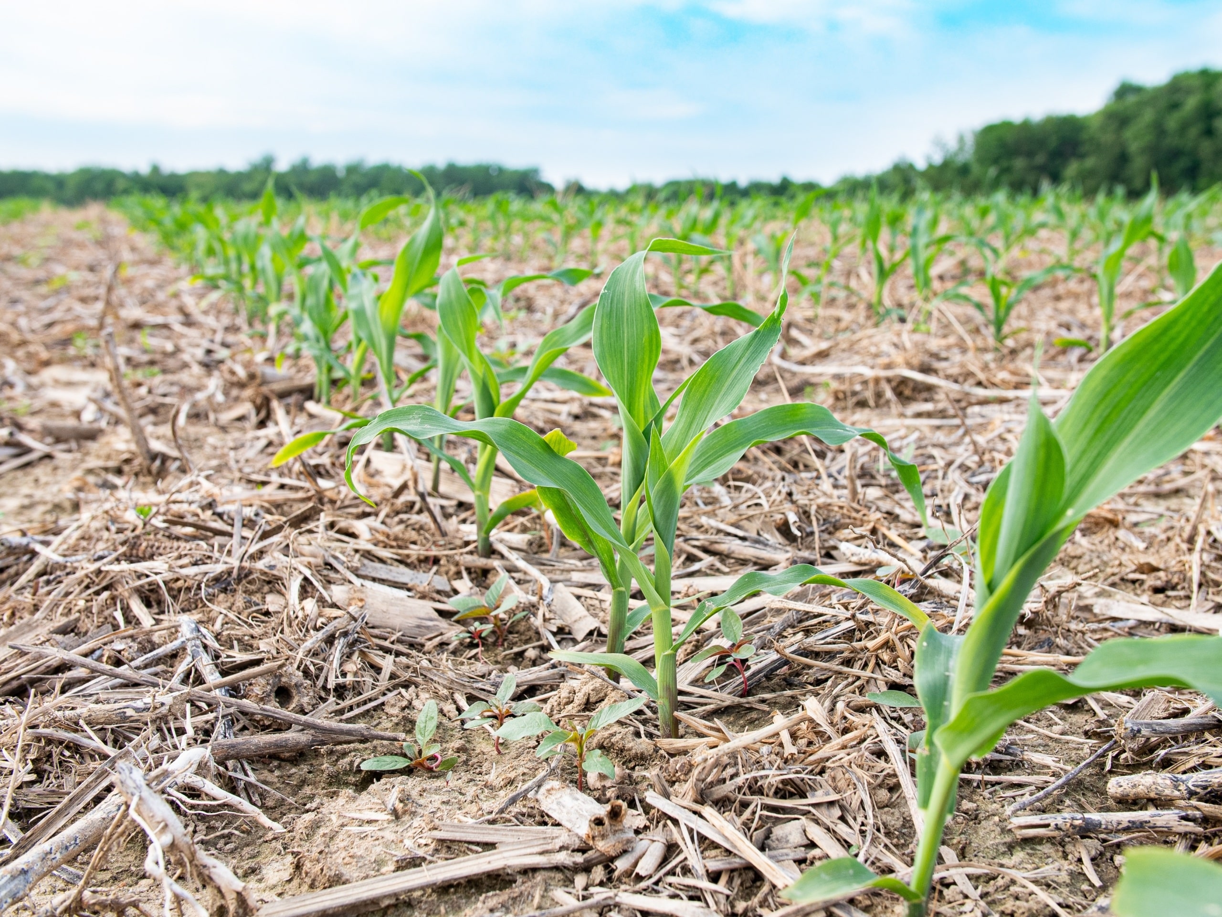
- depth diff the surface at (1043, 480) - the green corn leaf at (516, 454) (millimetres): -114
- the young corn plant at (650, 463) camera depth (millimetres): 354
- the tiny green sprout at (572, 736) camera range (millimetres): 370
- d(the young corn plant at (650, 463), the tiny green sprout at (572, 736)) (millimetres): 116
